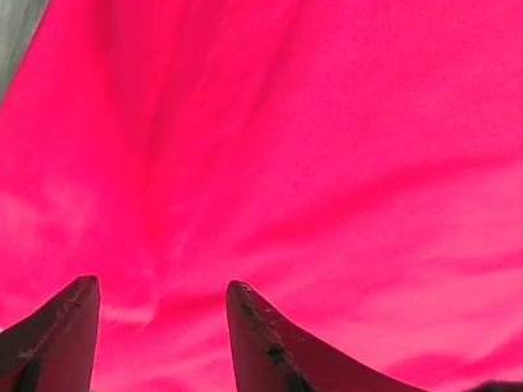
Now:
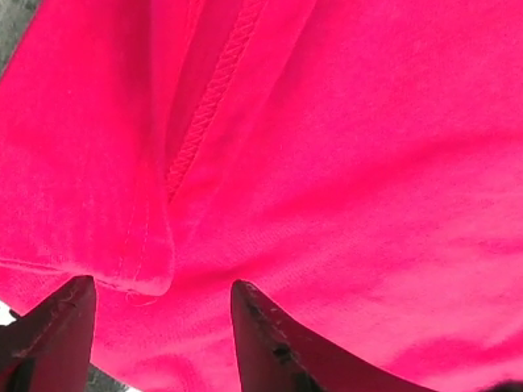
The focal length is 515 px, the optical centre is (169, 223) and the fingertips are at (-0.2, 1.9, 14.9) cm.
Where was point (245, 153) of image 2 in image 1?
[222, 186]
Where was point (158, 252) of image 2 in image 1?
[143, 282]
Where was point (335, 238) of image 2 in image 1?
[312, 263]
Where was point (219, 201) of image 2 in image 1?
[198, 233]
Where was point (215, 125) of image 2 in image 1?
[190, 163]
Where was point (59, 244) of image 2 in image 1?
[49, 279]
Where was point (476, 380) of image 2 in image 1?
[459, 386]
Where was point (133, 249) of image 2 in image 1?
[119, 280]
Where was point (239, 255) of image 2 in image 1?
[220, 282]
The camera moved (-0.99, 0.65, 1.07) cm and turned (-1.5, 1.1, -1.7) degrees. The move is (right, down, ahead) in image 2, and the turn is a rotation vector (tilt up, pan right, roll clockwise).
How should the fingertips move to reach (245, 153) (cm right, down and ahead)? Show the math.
In image 1: (222, 186)
Lens distortion: small
Without the rotation = (222, 186) rotated by (1.5, -1.1, 1.7) degrees = (213, 174)
Disparity in x = 213 - 245 = -32 px
Pixels from centre = 213 - 169 = 44 px
Depth = (focal length · move right - pixels from centre · move ahead) / disparity = (515 · (-0.99) - 44 · 1.07) / (-32) = (-509.85 - 47.08) / (-32) = -556.93 / (-32) = 17.4 cm
Right of the camera = (x - centre x) · depth / focal length = (245 - 169) · 17.4 / 515 = 2.6 cm
Down from the camera = (y - centre y) · depth / focal length = (153 - 223) · 17.4 / 515 = -2.4 cm
Offset = (right, down, depth) - fingertips = (2.6, -2.4, 17.4) - (-0.2, 1.9, 14.9) = (2.8, -4.3, 2.5) cm
Would the fingertips close on that exact spot? no
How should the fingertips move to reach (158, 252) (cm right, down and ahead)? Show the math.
In image 1: (143, 282)
Lens distortion: small
Without the rotation = (143, 282) rotated by (1.5, -1.1, 1.7) degrees = (132, 267)
Disparity in x = 132 - 158 = -26 px
Pixels from centre = 132 - 169 = -37 px
Depth = (focal length · move right - pixels from centre · move ahead) / disparity = (515 · (-0.99) - (-37) · 1.07) / (-26) = (-509.85 - (-39.59)) / (-26) = -470.26 / (-26) = 18.1 cm
Right of the camera = (x - centre x) · depth / focal length = (158 - 169) · 18.1 / 515 = -0.4 cm
Down from the camera = (y - centre y) · depth / focal length = (252 - 223) · 18.1 / 515 = 1.0 cm
Offset = (right, down, depth) - fingertips = (-0.4, 1.0, 18.1) - (-0.2, 1.9, 14.9) = (-0.2, -0.9, 3.2) cm
Would the fingertips close on that exact spot? no
